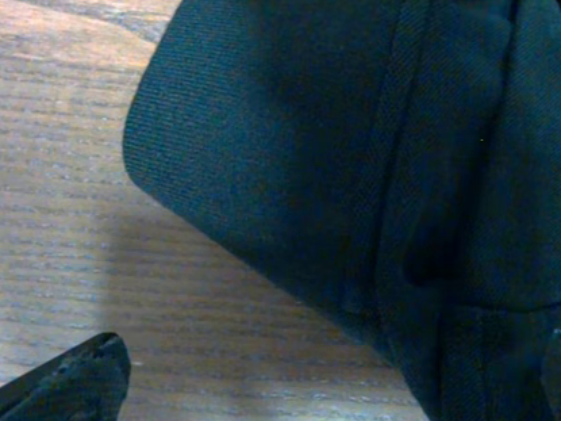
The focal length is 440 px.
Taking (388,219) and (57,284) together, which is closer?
(388,219)

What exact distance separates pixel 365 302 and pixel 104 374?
0.188 feet

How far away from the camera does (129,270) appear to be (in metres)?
0.12

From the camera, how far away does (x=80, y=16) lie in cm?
13.7

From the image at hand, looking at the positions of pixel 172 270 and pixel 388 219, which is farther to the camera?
pixel 172 270

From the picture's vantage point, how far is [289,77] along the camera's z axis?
113 millimetres

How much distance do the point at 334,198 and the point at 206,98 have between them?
0.131ft

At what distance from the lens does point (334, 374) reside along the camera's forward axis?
12.0 cm

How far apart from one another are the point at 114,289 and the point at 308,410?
6.2 cm

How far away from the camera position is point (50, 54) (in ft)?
0.44

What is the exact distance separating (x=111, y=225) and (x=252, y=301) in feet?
0.14

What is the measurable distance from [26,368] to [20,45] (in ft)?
0.29

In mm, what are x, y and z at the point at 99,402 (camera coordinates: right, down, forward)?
(-35, 37, 91)

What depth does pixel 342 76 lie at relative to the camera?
11.2 centimetres

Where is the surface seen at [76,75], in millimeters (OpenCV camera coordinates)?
(-58, -39, 134)

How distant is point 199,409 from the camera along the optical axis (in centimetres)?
12.0

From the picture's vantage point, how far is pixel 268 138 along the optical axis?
0.361ft

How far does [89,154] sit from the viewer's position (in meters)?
0.13

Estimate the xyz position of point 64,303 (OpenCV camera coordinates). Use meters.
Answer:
(-0.056, 0.024, 0.124)

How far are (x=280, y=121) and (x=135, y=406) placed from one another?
0.08 metres
